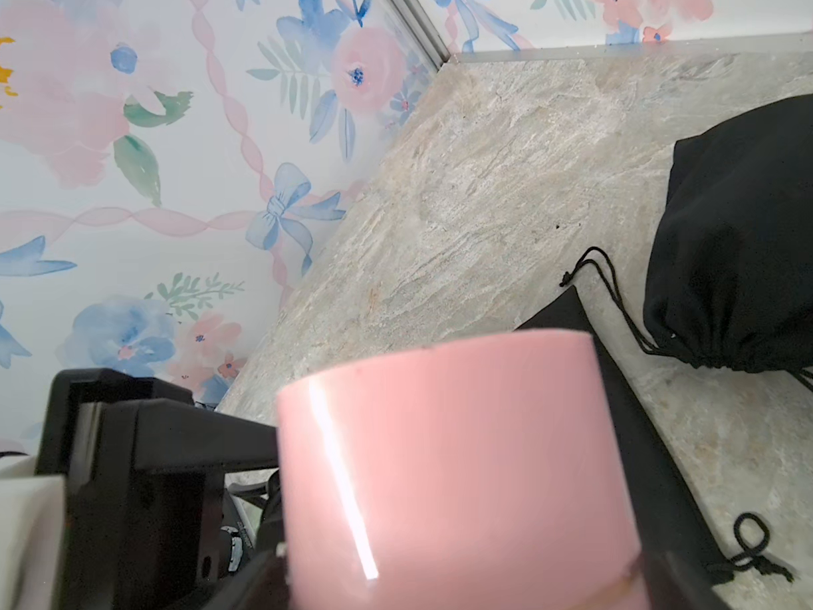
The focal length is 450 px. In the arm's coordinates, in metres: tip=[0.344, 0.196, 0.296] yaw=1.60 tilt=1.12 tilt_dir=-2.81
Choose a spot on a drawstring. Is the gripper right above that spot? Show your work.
Drawstring: at (750, 558)
Where the gripper would land: (475, 576)
Error right in the image ≈ 0.044 m
Error up in the image ≈ 0.031 m
Image right, in the arm's axes = (cos(yaw), sin(yaw)) = (cos(1.60), sin(1.60)) = (-0.029, 1.000)
Image up, in the arm's axes = (-sin(yaw), cos(yaw)) = (-1.000, -0.029)
Move = error right × image right + error up × image up = 0.044 × (-0.029, 1.000) + 0.031 × (-1.000, -0.029) = (-0.032, 0.043) m
Target = tip + move = (0.344, 0.196) + (-0.032, 0.043) = (0.312, 0.239) m
Distance to move = √((-0.032)² + 0.043²) = 0.054 m
Lined up (within 0.02 m)? 0.054 ≥ 0.02, so no
